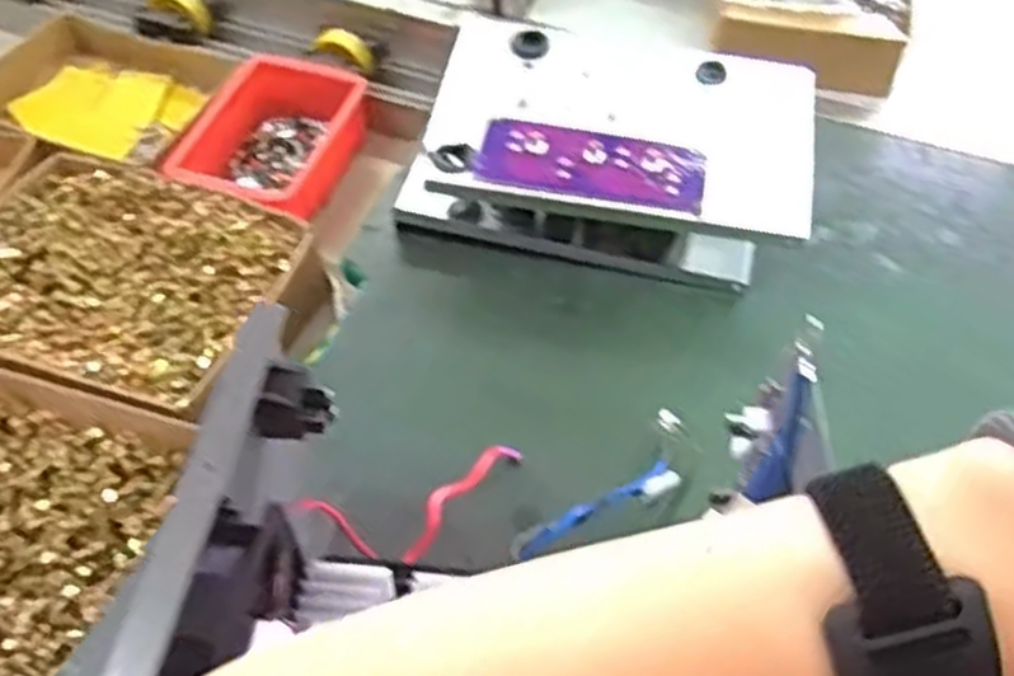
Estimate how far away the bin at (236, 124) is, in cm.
76.9
